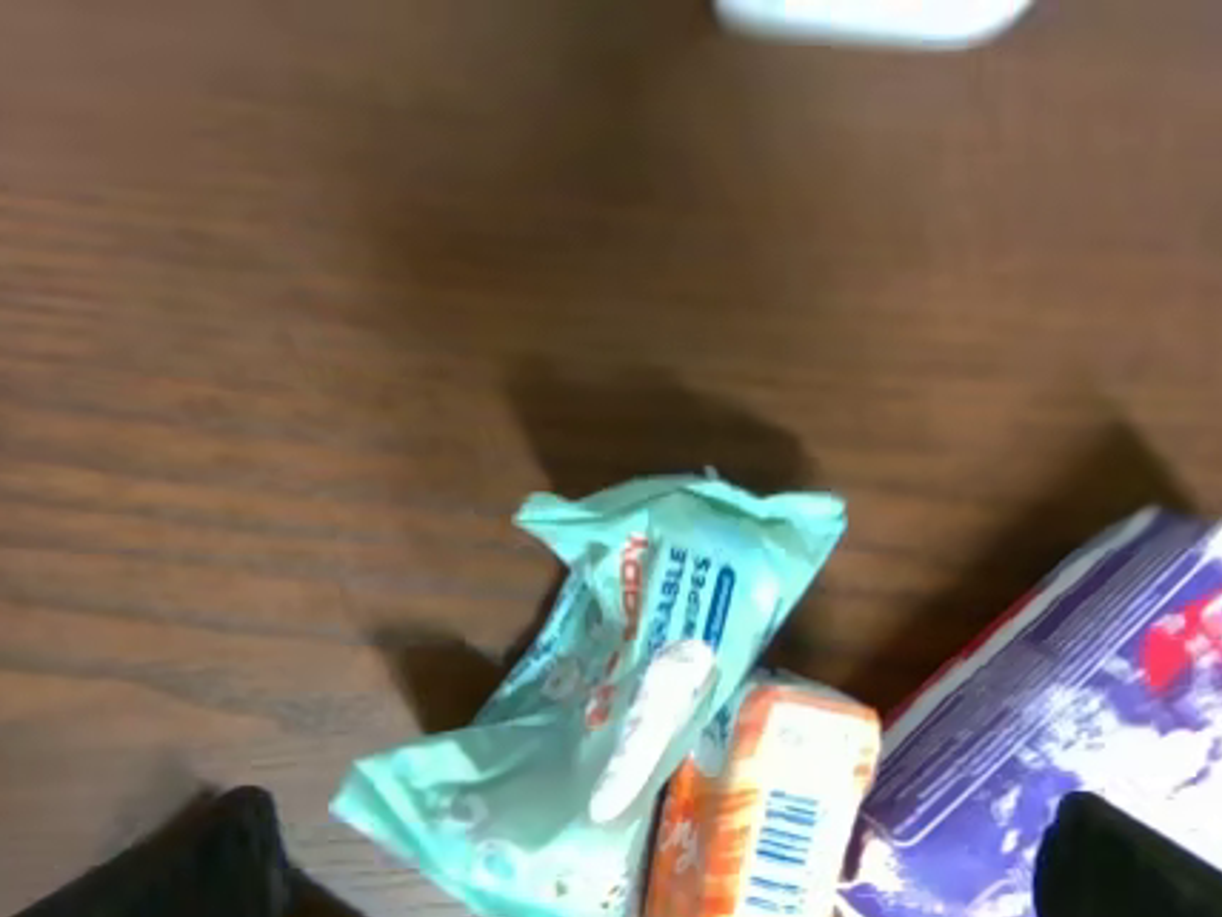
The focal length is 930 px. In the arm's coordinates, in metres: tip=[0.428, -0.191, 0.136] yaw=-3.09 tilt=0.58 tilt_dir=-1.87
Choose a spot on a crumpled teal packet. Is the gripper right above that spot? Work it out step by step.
Crumpled teal packet: pixel (589, 712)
Going straight down, the gripper lands at: (535, 712)
Gap right in the picture ~ 0.010 m
Gap up in the picture ~ 0.001 m
Picture right, in the arm's axes = (cos(yaw), sin(yaw)) = (cos(-3.09), sin(-3.09)) = (-0.999, -0.052)
Picture up, in the arm's axes = (-sin(yaw), cos(yaw)) = (0.052, -0.999)
Move = gap right * picture right + gap up * picture up = 0.010 * (-0.999, -0.052) + 0.001 * (0.052, -0.999) = (-0.010, -0.002) m
Target = tip + move = (0.428, -0.191) + (-0.010, -0.002) = (0.418, -0.193) m
Distance to move = sqrt((-0.010)**2 + (-0.002)**2) = 0.010 m
Lined up (within 0.02 m)? 0.010 < 0.02, so yes
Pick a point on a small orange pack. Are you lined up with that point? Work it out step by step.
Small orange pack: pixel (755, 841)
Going straight down, the gripper lands at: (535, 712)
Gap right in the picture ~ 0.041 m
Gap up in the picture ~ -0.022 m
Picture right, in the arm's axes = (cos(yaw), sin(yaw)) = (cos(-3.09), sin(-3.09)) = (-0.999, -0.052)
Picture up, in the arm's axes = (-sin(yaw), cos(yaw)) = (0.052, -0.999)
Move = gap right * picture right + gap up * picture up = 0.041 * (-0.999, -0.052) + (-0.022) * (0.052, -0.999) = (-0.042, 0.020) m
Target = tip + move = (0.428, -0.191) + (-0.042, 0.020) = (0.386, -0.171) m
Distance to move = sqrt((-0.042)**2 + 0.020**2) = 0.047 m
Lined up (within 0.02 m)? 0.047 >= 0.02, so no
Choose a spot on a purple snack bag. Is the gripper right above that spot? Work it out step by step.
Purple snack bag: pixel (1192, 758)
Going straight down, the gripper lands at: (535, 712)
Gap right in the picture ~ 0.133 m
Gap up in the picture ~ -0.007 m
Picture right, in the arm's axes = (cos(yaw), sin(yaw)) = (cos(-3.09), sin(-3.09)) = (-0.999, -0.052)
Picture up, in the arm's axes = (-sin(yaw), cos(yaw)) = (0.052, -0.999)
Move = gap right * picture right + gap up * picture up = 0.133 * (-0.999, -0.052) + (-0.007) * (0.052, -0.999) = (-0.133, 0.000) m
Target = tip + move = (0.428, -0.191) + (-0.133, 0.000) = (0.295, -0.191) m
Distance to move = sqrt((-0.133)**2 + 0.000**2) = 0.133 m
Lined up (within 0.02 m)? 0.133 >= 0.02, so no
